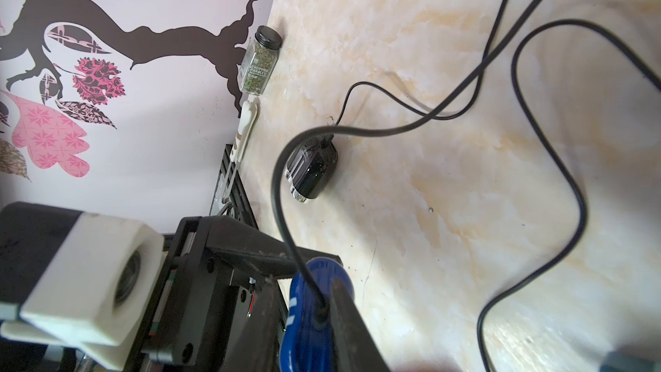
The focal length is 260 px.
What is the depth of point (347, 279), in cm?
12.1
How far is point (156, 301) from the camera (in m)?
0.139
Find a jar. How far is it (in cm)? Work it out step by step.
Location: (263, 48)
Edge pixels: (244, 55), (274, 65)
Apparent size = sqrt((274 - 244)^2 + (65 - 55)^2) = 32 px
Actual size ≈ 5.3 cm
Distance = focal length * actual size / apparent size = 260 * 5.3 / 32 = 43.1 cm
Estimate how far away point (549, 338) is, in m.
0.127
